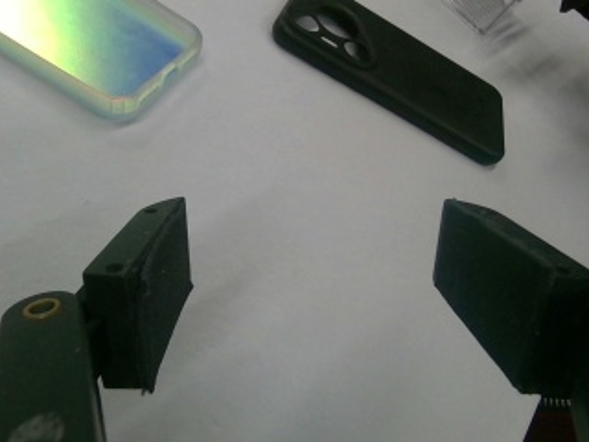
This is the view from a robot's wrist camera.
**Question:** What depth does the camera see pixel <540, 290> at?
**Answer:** 0.07m

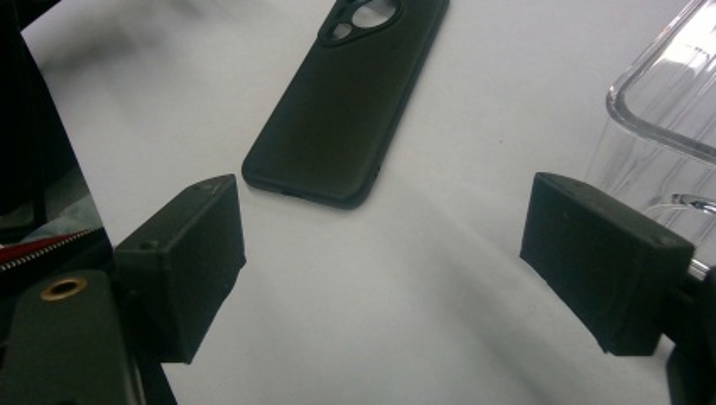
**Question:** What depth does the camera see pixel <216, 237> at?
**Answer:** 0.09m

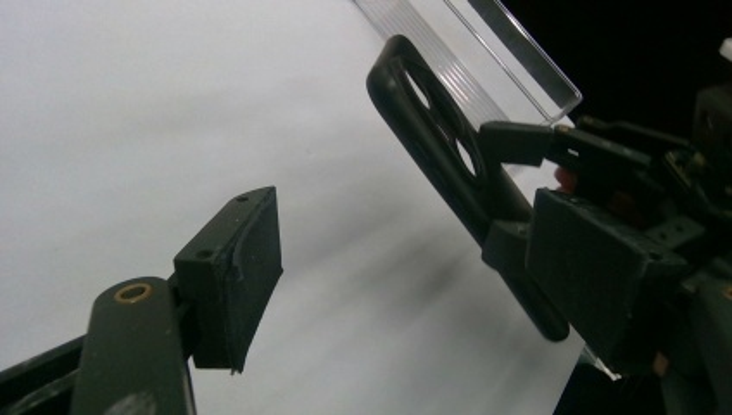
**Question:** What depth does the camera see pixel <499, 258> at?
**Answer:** 0.15m

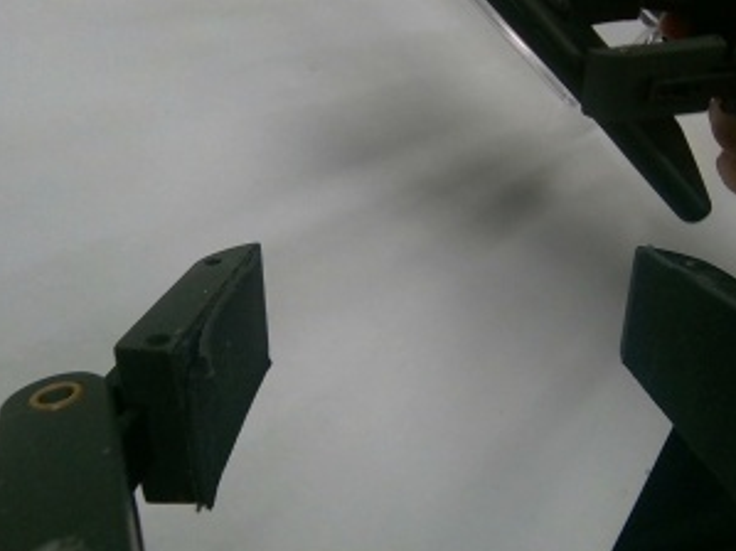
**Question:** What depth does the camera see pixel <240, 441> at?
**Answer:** 0.17m

